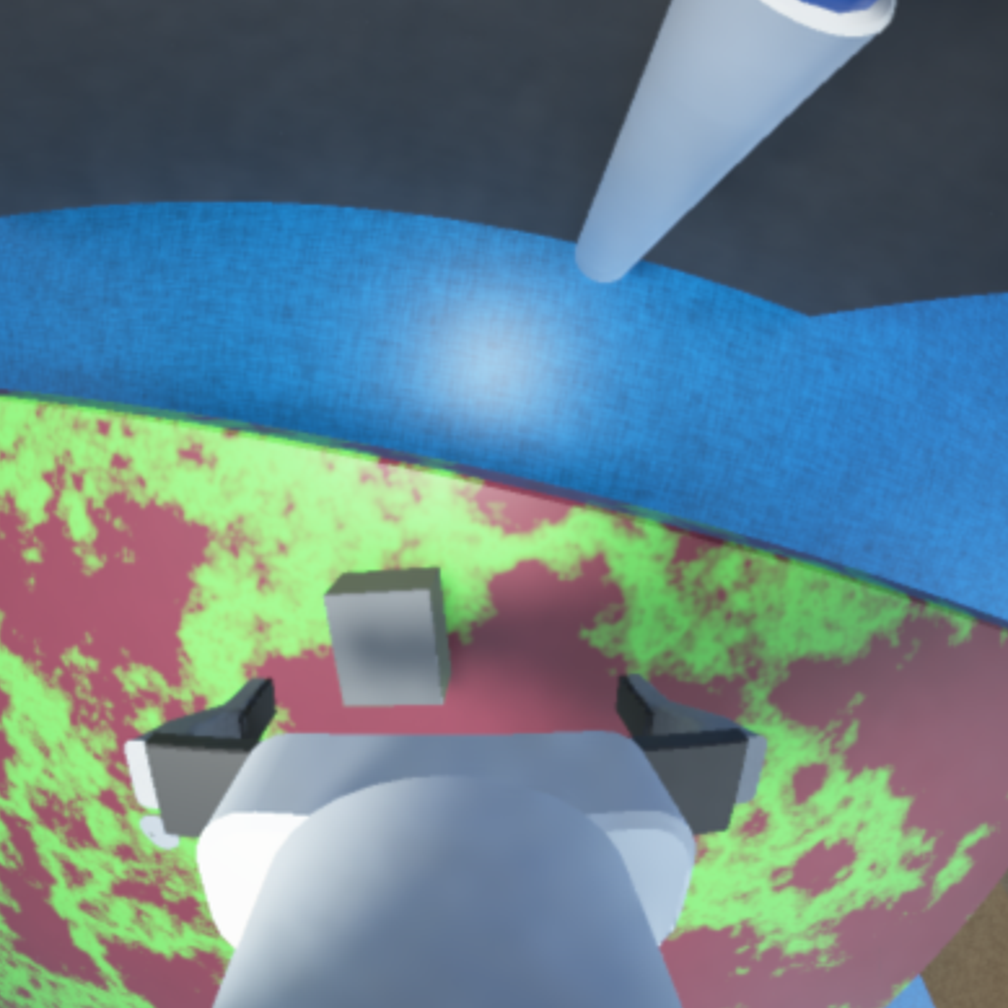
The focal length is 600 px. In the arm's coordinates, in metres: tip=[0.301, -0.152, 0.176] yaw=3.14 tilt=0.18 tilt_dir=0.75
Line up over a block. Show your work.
Block: at (389, 636)
Spot straight below the gripper: (475, 580)
Offset right in the image: about -0.030 m
Offset up in the image: about -0.014 m
Image right, in the arm's axes = (cos(yaw), sin(yaw)) = (cos(3.14), sin(3.14)) = (-1.000, 0.002)
Image up, in the arm's axes = (-sin(yaw), cos(yaw)) = (-0.002, -1.000)
Move = offset right * image right + offset up * image up = -0.030 * (-1.000, 0.002) + (-0.014) * (-0.002, -1.000) = (0.030, 0.014) m
Target = tip + move = (0.301, -0.152) + (0.030, 0.014) = (0.331, -0.138) m
Distance to move = sqrt(0.030^2 + 0.014^2) = 0.033 m
Lined up before the move (within 0.02 m)? 0.033 >= 0.02, so no
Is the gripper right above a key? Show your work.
Key: at (154, 830)
Spot straight below the gripper: (475, 580)
Offset right in the image: about -0.198 m
Offset up in the image: about -0.173 m
Image right, in the arm's axes = (cos(yaw), sin(yaw)) = (cos(3.14), sin(3.14)) = (-1.000, 0.002)
Image up, in the arm's axes = (-sin(yaw), cos(yaw)) = (-0.002, -1.000)
Move = offset right * image right + offset up * image up = -0.198 * (-1.000, 0.002) + (-0.173) * (-0.002, -1.000) = (0.198, 0.173) m
Target = tip + move = (0.301, -0.152) + (0.198, 0.173) = (0.499, 0.021) m
Distance to move = sqrt(0.198^2 + 0.173^2) = 0.263 m
Lined up (within 0.02 m)? 0.263 >= 0.02, so no
